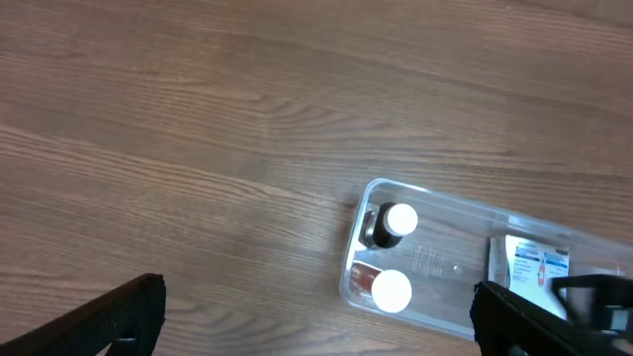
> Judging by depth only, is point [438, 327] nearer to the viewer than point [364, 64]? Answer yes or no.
yes
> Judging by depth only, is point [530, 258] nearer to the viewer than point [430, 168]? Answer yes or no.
yes
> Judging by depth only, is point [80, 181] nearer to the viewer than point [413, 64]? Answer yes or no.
yes
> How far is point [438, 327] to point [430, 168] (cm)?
~20.5 centimeters
